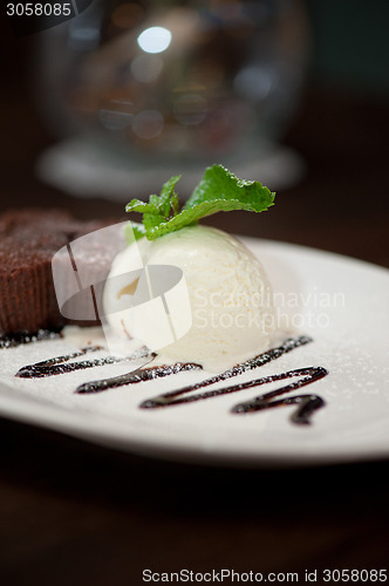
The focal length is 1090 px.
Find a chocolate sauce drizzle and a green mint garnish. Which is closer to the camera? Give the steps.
Chocolate sauce drizzle: at (183, 393), depth ≈ 31.0 cm
Green mint garnish: at (198, 203), depth ≈ 35.0 cm
Comparison: 31.0 < 35.0
Answer: chocolate sauce drizzle
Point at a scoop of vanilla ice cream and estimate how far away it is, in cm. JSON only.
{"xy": [209, 295], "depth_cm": 33.6}
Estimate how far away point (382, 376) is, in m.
0.324
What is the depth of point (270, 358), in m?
0.338
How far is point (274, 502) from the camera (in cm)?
27.6
